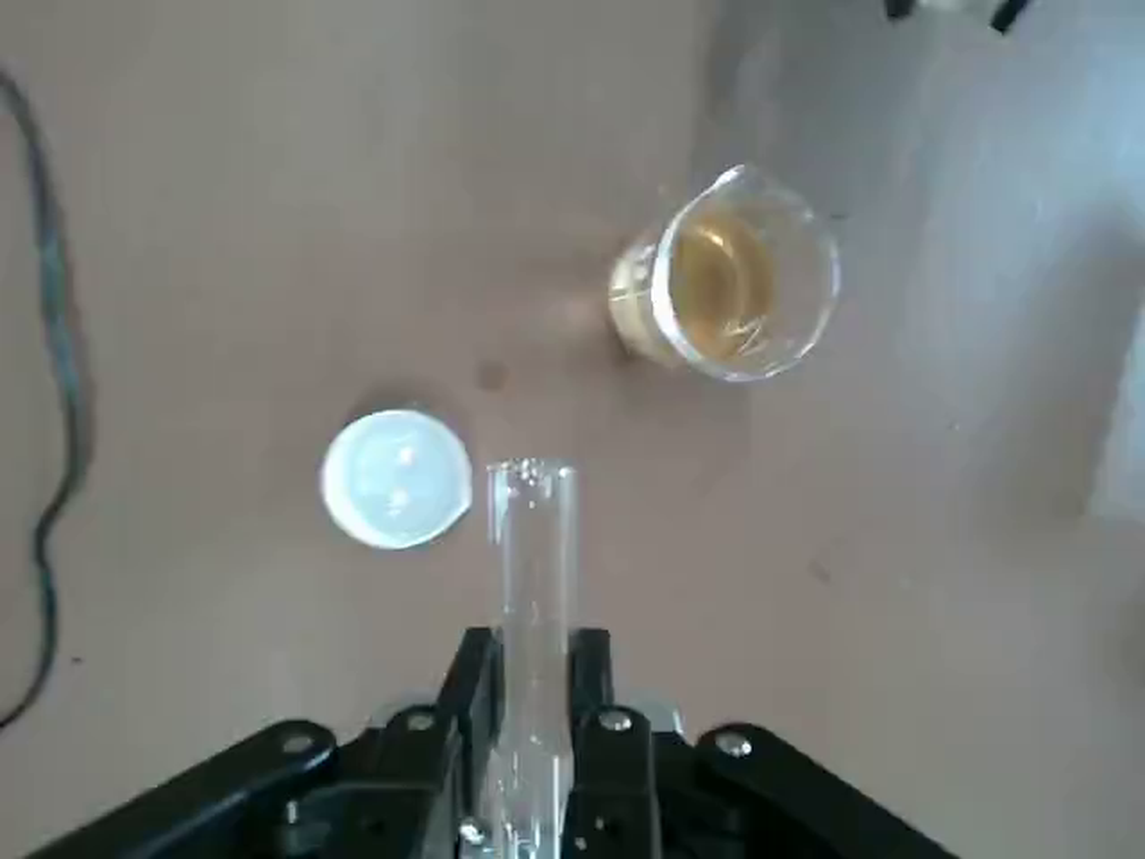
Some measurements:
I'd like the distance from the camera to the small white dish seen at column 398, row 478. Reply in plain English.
From the viewpoint of this photo, the small white dish seen at column 398, row 478 is 333 millimeters away.
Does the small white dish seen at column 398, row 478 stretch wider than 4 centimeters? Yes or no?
yes
